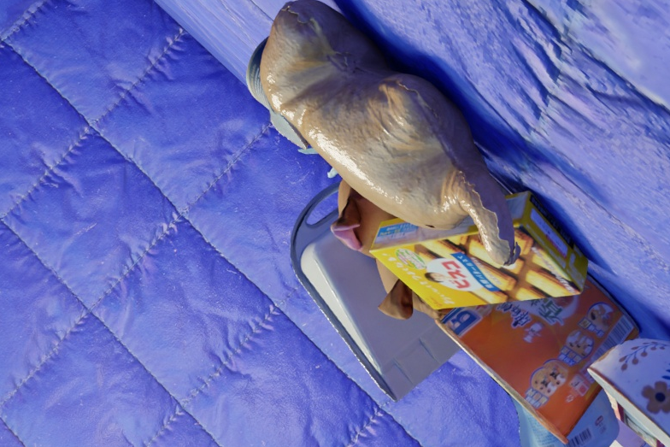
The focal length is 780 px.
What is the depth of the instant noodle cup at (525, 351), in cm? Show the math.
Endpoints: (437, 320), (566, 443)
True size ≈ 15.2 cm
Apparent size = √((566 − 437)² + (443 − 320)²) = 178 px
Depth = focal length × true size ÷ apparent size = 780 × 15.2 ÷ 178 = 66.6 cm
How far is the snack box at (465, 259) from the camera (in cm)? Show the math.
Endpoints: (375, 259), (565, 238)
True size ≈ 14.1 cm
Apparent size = √((565 − 375)² + (259 − 238)²) = 191 px
Depth = focal length × true size ÷ apparent size = 780 × 14.1 ÷ 191 = 57.6 cm
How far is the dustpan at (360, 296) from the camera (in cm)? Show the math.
Endpoints: (302, 210), (426, 378)
True size ≈ 26.5 cm
Apparent size = √((426 − 302)² + (378 − 210)²) = 209 px
Depth = focal length × true size ÷ apparent size = 780 × 26.5 ÷ 209 = 98.9 cm
